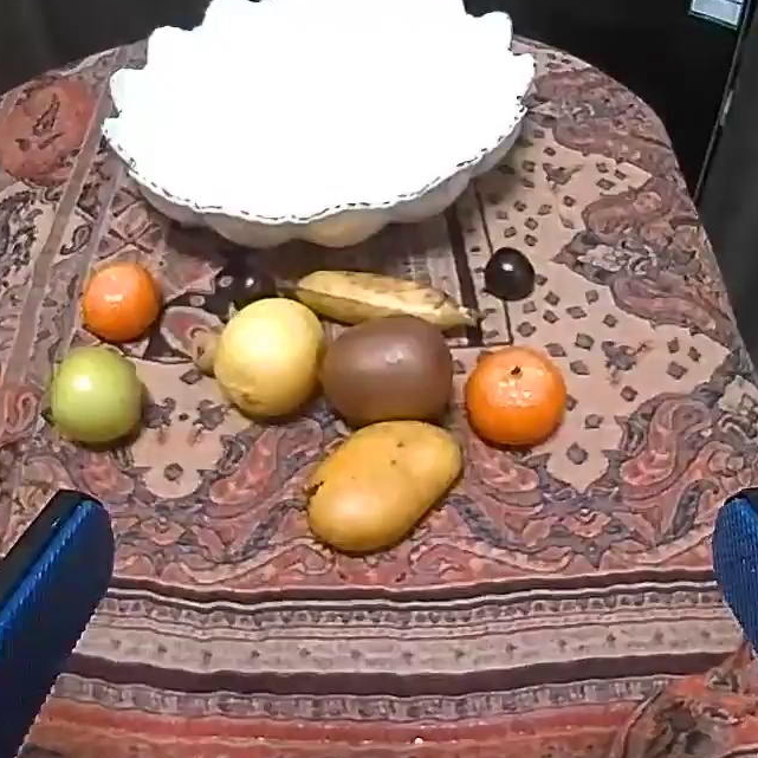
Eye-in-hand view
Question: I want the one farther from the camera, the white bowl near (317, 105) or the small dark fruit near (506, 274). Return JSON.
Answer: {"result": "white bowl"}

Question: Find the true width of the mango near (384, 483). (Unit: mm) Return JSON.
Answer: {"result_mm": 49}

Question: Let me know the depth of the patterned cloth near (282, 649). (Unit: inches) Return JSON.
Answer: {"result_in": 10.9}

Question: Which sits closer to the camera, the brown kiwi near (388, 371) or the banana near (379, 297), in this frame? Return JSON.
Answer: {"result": "brown kiwi"}

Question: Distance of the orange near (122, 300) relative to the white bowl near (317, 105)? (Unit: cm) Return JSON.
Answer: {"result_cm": 22.6}

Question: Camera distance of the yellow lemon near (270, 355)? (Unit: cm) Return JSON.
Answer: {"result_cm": 33.4}

